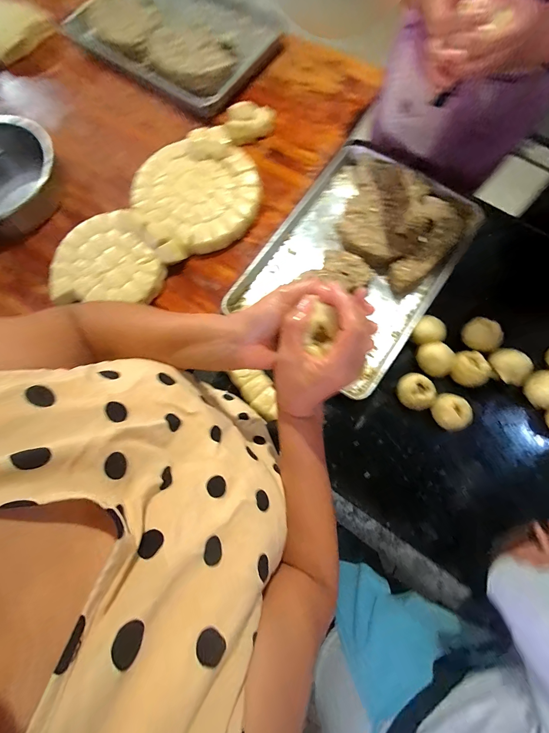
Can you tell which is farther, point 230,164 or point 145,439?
point 230,164

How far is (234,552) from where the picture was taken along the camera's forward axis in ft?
0.745

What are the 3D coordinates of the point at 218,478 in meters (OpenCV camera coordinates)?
(-0.051, 0.102, 0.264)

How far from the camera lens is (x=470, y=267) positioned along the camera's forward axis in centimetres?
88.9

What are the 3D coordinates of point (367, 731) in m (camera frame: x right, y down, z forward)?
(0.126, 0.492, 0.394)

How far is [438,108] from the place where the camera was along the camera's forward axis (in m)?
0.705

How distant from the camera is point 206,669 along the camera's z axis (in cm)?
16.7

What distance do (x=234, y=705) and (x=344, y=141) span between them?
1.104 m

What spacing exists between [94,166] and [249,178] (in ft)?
1.578

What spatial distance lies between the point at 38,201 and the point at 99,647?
101.3cm

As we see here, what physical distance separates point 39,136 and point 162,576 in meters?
1.175

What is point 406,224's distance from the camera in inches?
28.77

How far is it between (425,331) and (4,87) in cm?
148.4

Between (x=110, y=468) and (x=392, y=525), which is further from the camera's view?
(x=392, y=525)

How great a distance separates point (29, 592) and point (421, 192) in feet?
3.117

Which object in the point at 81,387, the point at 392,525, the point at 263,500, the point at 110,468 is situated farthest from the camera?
the point at 392,525

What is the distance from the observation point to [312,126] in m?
0.828

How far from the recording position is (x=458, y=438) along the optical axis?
637 millimetres

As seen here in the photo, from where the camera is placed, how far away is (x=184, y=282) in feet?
2.484

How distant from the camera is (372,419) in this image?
67.5cm

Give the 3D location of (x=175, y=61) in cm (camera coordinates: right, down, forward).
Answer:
(-30.0, -92.5, 88.7)

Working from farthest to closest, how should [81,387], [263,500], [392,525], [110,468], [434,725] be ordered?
[392,525], [434,725], [263,500], [81,387], [110,468]

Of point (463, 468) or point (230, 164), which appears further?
point (230, 164)
